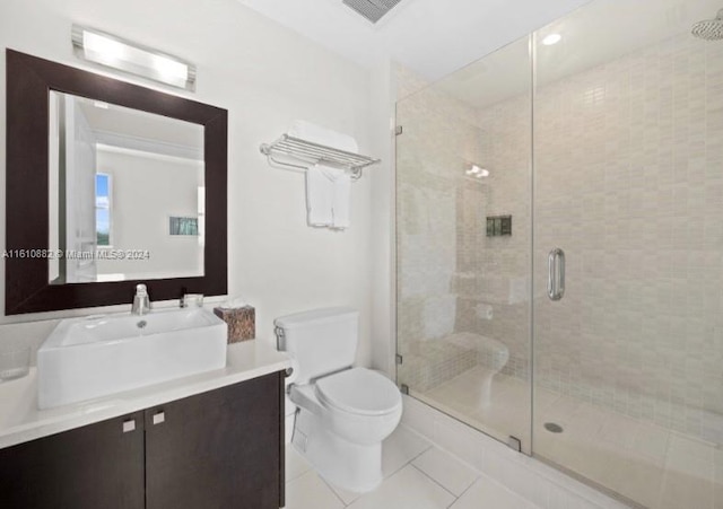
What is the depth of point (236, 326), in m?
1.470
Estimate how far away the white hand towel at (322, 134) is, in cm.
176.5
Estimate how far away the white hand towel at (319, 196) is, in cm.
184.2
